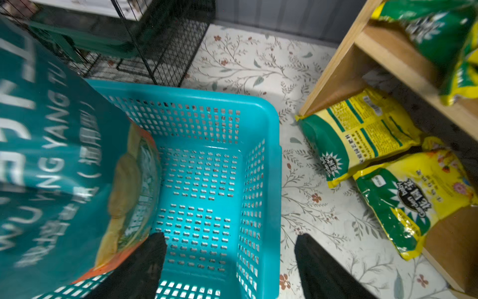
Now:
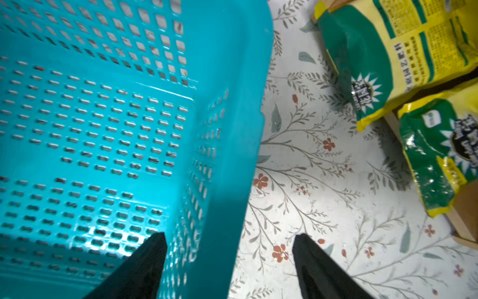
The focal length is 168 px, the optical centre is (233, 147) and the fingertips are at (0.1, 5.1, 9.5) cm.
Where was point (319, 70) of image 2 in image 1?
[304, 148]
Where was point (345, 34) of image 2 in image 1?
[313, 129]
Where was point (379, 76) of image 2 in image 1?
[338, 153]
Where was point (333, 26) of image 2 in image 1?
[306, 125]
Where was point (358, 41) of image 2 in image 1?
[322, 134]
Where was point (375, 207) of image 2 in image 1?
[362, 252]
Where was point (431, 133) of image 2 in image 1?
[381, 190]
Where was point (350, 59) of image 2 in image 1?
[319, 143]
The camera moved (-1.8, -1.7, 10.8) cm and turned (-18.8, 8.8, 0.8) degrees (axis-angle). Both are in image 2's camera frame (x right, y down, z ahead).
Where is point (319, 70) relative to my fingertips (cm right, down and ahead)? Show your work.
In image 1: (304, 148)
Lens distortion: small
Without the rotation = (304, 148) rotated by (18.8, -8.8, -0.8) degrees = (278, 91)
Disparity in x = 278 - 319 = -41 px
Pixels from centre = 278 - 233 = 45 px
Depth = (focal length × move right - pixels from centre × move ahead) / disparity = (168 × (-1.8) - 45 × 10.8) / (-41) = (-302.4 - 486) / (-41) = -788.4 / (-41) = 19.2 cm
Right of the camera ≈ 9.9 cm
Down from the camera ≈ -8.2 cm
From the fingertips = (right, down, depth) - fingertips = (9.9, -8.2, 19.2) - (0.1, 5.1, 9.5) = (9.8, -13.3, 9.7) cm
Would closing now pinch that exact spot? no
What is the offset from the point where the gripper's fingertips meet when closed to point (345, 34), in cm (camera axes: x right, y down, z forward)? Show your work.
In image 1: (313, 129)
Lens distortion: small
Without the rotation = (313, 129) rotated by (18.8, -8.8, -0.8) degrees = (288, 71)
Disparity in x = 288 - 345 = -57 px
Pixels from centre = 288 - 233 = 55 px
Depth = (focal length × move right - pixels from centre × move ahead) / disparity = (168 × (-1.8) - 55 × 10.8) / (-57) = (-302.4 - 594) / (-57) = -896.4 / (-57) = 15.7 cm
Right of the camera ≈ 10.6 cm
Down from the camera ≈ -9.9 cm
From the fingertips = (right, down, depth) - fingertips = (10.6, -9.9, 15.7) - (0.1, 5.1, 9.5) = (10.5, -15.0, 6.2) cm
Would closing now pinch that exact spot? no
